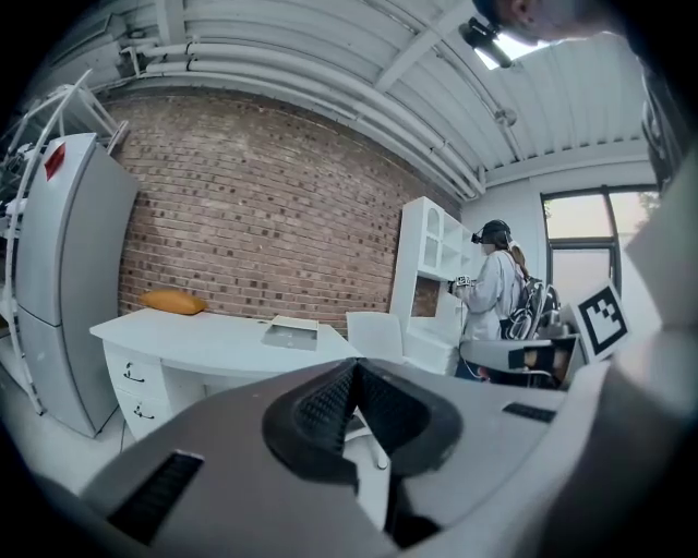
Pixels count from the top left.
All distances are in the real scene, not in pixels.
Input: Please determine how far apart the spot at (228,237) and the spot at (249,271) are. Answer in a sentence.
Output: distance from the spot at (228,237) to the spot at (249,271) is roughly 26.7 centimeters
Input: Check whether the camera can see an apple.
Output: no
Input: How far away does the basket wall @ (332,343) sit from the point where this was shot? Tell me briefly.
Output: This photo doesn't show any basket wall.
